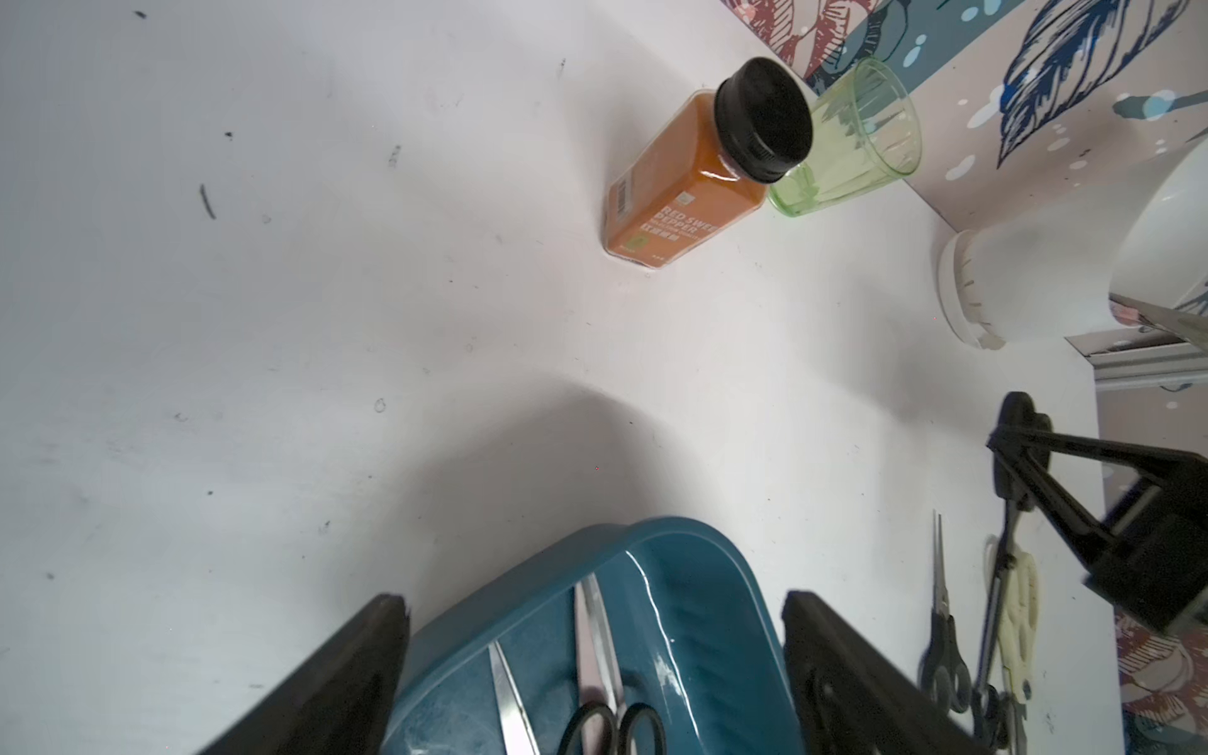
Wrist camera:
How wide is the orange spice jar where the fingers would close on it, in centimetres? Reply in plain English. The orange spice jar is approximately 5.4 cm in width.
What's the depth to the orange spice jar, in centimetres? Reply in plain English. The range from the camera to the orange spice jar is 16.6 cm.
